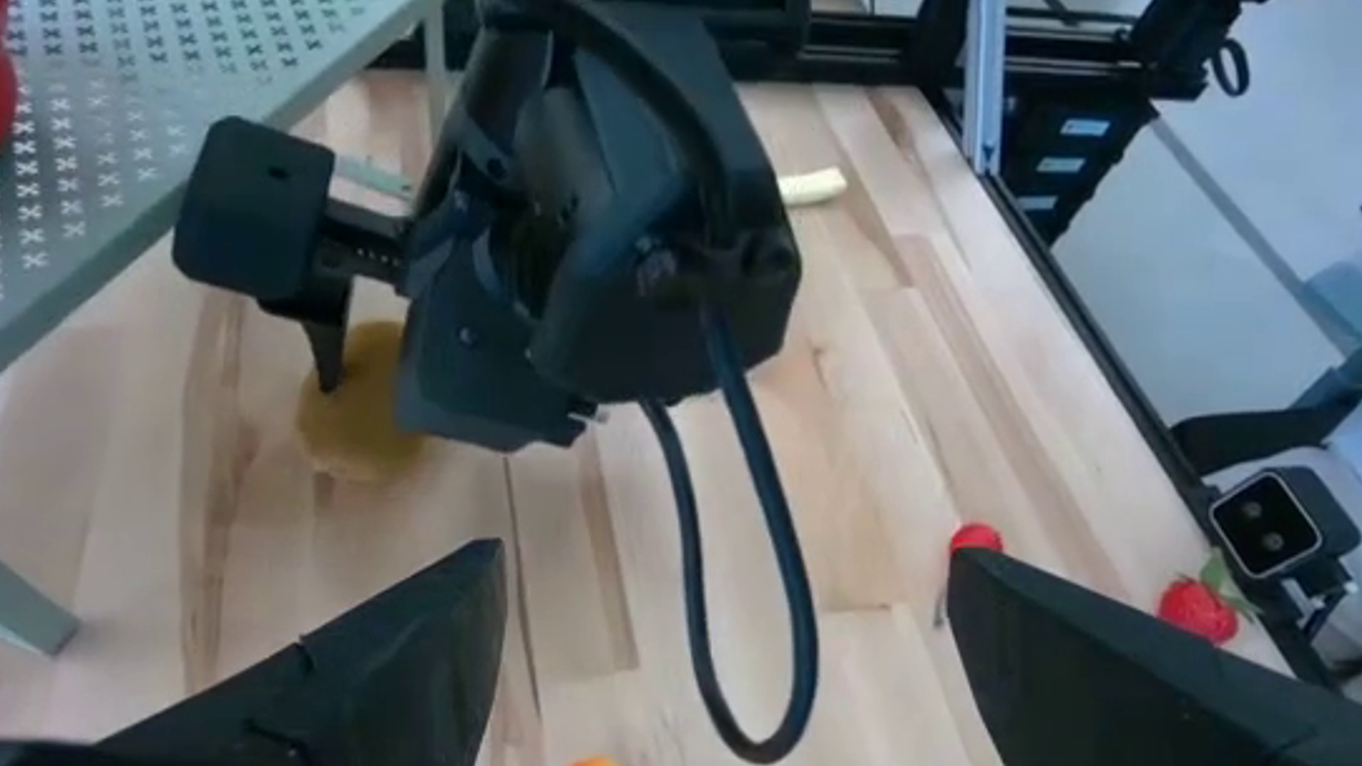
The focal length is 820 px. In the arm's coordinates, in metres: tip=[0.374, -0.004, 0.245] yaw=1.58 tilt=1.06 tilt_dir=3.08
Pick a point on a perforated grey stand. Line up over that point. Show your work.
Perforated grey stand: pixel (149, 151)
Where the gripper would land: below the picture
Error right in the picture: about -0.176 m
Error up in the picture: about 0.193 m
Picture right, in the arm's axes = (cos(yaw), sin(yaw)) = (cos(1.58), sin(1.58)) = (-0.009, 1.000)
Picture up, in the arm's axes = (-sin(yaw), cos(yaw)) = (-1.000, -0.009)
Move = error right * picture right + error up * picture up = -0.176 * (-0.009, 1.000) + 0.193 * (-1.000, -0.009) = (-0.191, -0.178) m
Target = tip + move = (0.374, -0.004) + (-0.191, -0.178) = (0.183, -0.182) m
Length of the move = sqrt((-0.191)^2 + (-0.178)^2) = 0.261 m
Lined up before the move (within 0.02 m)? 0.261 >= 0.02, so no
